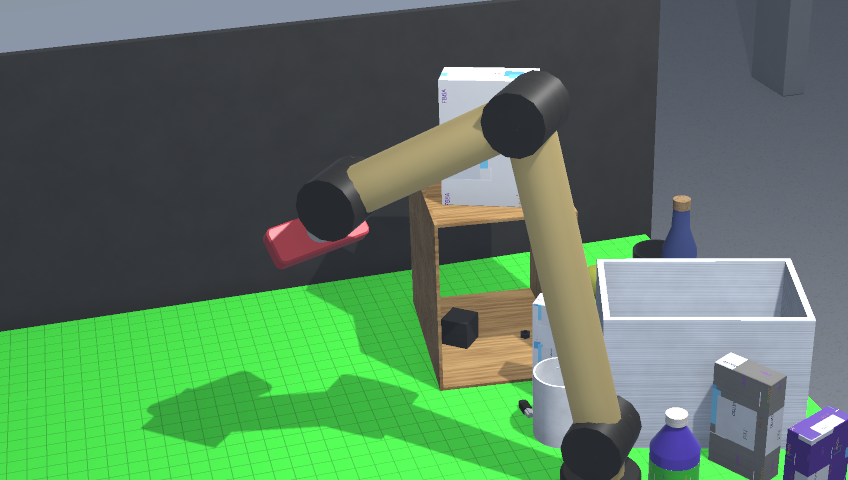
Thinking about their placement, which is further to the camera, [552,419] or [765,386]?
[552,419]

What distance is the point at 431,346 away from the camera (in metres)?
2.24

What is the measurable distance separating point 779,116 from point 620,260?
3176 millimetres

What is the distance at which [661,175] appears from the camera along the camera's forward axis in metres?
4.58

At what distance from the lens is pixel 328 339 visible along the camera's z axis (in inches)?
92.49

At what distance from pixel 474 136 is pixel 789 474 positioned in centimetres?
60.5

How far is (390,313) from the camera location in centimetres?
242.8

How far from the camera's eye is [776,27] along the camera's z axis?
522.1 centimetres

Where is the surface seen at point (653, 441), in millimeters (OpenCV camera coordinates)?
(310, 273, 1807)

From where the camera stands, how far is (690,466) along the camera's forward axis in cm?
178.7

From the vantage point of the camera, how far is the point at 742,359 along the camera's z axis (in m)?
1.91

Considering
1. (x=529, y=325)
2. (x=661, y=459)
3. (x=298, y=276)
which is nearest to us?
(x=661, y=459)

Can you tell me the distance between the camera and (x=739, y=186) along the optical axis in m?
4.47

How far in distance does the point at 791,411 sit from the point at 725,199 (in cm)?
248.2

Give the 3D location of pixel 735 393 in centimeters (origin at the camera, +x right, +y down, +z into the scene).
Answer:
(44.3, 21.8, 189.8)

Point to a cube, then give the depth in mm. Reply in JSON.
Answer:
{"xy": [459, 328], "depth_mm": 2280}

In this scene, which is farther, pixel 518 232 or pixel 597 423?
pixel 518 232

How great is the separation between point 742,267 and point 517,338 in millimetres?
428
